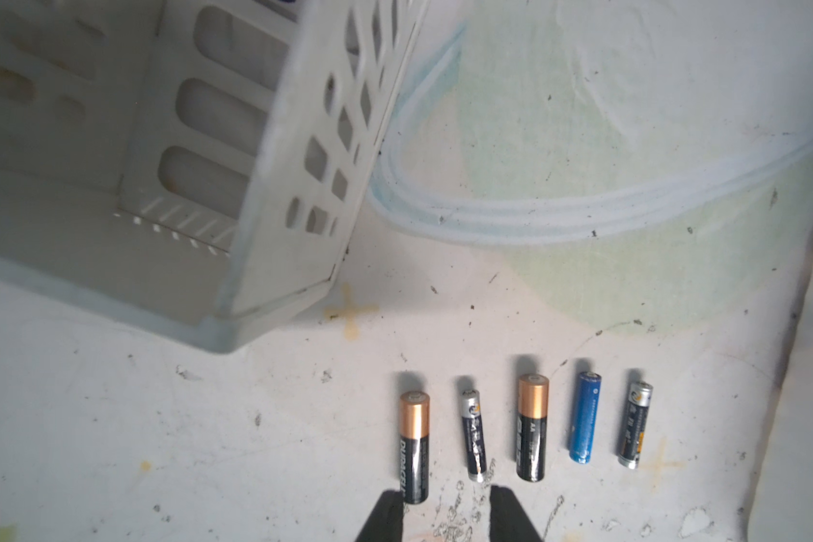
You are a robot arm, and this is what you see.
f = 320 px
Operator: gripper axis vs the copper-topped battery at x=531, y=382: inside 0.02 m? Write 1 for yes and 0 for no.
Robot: 0
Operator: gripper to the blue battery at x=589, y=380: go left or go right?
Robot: right
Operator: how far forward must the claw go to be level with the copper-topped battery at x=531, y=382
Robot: 5.7 cm
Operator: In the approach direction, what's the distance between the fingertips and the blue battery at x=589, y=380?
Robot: 6.1 cm
